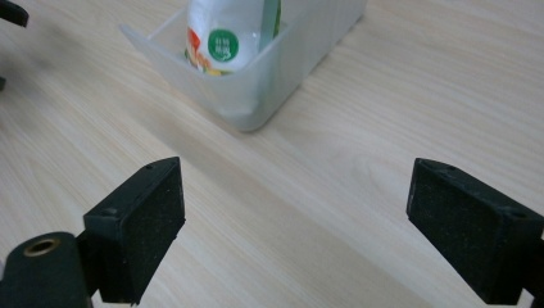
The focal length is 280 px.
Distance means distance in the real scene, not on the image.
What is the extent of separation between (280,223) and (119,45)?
11.89 inches

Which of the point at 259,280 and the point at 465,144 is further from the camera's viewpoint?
the point at 465,144

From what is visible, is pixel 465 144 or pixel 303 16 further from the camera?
pixel 465 144

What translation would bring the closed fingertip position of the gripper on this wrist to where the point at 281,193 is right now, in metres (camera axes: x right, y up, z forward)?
(0.000, -0.027, 0.125)

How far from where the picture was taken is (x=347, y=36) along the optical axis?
31.0 centimetres

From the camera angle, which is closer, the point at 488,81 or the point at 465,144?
the point at 465,144

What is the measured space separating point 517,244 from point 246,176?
0.201 metres

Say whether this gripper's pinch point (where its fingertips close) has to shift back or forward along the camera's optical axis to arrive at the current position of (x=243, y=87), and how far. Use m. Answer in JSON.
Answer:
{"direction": "forward", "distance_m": 0.090}

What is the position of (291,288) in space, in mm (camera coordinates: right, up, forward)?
(15, -99, 204)

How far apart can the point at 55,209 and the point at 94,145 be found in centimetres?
6.9

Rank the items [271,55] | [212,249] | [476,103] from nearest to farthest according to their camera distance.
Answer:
1. [271,55]
2. [212,249]
3. [476,103]

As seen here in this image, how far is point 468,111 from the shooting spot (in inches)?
9.94

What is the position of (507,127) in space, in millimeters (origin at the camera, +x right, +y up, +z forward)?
(205, 23, 241)

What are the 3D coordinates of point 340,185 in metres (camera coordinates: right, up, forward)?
(0.058, -0.027, 0.235)

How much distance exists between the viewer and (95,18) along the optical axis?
0.380 meters

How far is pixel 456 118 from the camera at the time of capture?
250mm

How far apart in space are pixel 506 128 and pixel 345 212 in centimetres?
16.1

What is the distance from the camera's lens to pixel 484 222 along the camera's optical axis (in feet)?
0.224

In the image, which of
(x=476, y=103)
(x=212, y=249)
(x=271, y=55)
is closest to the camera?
(x=271, y=55)

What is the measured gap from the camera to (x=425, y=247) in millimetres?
206

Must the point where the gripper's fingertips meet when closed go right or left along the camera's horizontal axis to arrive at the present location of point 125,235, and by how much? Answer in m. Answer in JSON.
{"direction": "left", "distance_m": 0.042}

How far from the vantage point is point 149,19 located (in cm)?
36.4

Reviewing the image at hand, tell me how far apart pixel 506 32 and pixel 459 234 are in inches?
12.61

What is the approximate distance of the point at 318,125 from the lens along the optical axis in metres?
0.263

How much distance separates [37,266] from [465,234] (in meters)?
0.099

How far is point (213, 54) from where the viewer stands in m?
0.219

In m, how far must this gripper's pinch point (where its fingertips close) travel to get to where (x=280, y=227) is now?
0.124
